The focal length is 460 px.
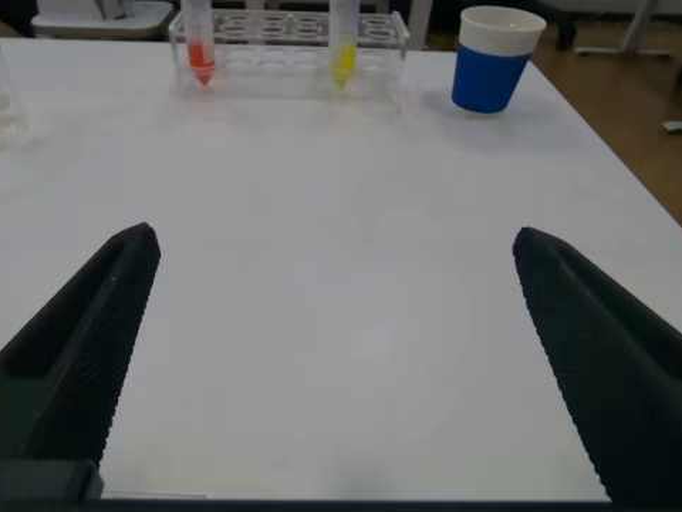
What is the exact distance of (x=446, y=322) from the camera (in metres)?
0.295

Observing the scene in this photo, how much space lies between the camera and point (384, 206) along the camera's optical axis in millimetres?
376

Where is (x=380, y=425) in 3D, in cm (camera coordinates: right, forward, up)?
(2.0, 24.1, -8.8)

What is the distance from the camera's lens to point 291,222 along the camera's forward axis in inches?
13.92

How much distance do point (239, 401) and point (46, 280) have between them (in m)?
0.162

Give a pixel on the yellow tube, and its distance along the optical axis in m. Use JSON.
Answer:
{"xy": [341, 41], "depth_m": 0.464}

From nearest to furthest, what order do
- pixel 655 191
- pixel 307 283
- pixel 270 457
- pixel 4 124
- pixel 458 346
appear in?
1. pixel 270 457
2. pixel 458 346
3. pixel 307 283
4. pixel 4 124
5. pixel 655 191

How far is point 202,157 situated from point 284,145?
0.078 m

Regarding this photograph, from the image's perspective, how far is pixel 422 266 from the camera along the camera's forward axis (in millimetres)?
329

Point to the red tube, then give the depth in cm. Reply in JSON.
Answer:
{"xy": [198, 46], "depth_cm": 46.2}

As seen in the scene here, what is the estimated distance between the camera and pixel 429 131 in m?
0.473

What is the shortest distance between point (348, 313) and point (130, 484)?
5.99 inches

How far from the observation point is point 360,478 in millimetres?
220

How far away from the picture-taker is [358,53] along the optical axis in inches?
19.31

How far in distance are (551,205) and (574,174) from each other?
0.063m

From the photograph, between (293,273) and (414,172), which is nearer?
(293,273)

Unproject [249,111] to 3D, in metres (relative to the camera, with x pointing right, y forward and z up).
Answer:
(-0.097, 0.481, 0.152)

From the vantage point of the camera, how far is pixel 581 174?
434 mm

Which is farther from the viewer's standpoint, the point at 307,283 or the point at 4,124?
the point at 4,124
